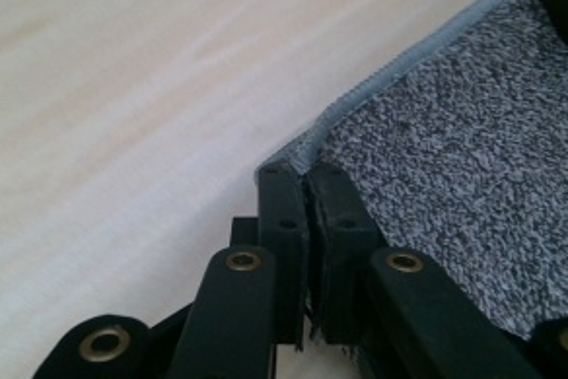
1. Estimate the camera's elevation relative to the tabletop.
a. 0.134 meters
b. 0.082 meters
a
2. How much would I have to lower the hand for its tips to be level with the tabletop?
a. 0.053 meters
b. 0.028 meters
b
